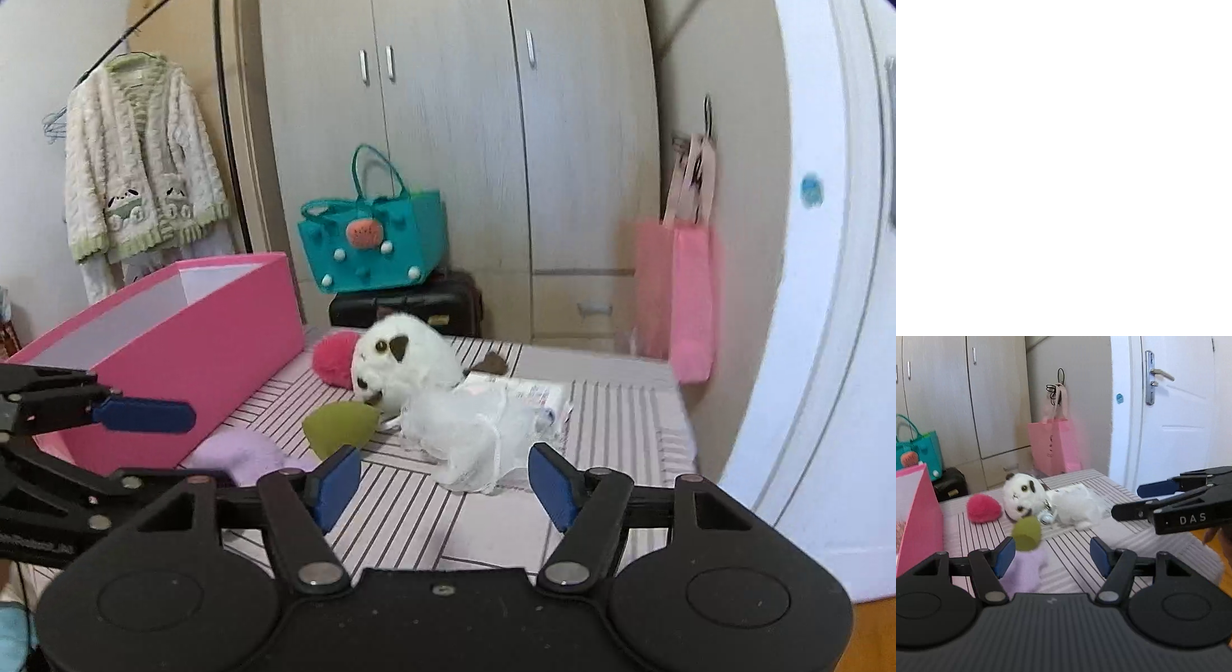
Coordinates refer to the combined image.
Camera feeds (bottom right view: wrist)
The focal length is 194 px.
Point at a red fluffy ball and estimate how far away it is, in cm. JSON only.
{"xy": [983, 508], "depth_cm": 30.7}
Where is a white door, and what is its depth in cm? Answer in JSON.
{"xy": [1177, 413], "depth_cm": 69.6}
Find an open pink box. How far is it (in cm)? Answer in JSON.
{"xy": [919, 504], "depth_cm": 19.6}
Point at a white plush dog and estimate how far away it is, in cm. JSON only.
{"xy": [1028, 496], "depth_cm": 28.9}
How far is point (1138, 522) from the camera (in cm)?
30.5
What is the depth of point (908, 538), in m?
0.136
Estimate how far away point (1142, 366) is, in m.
0.523
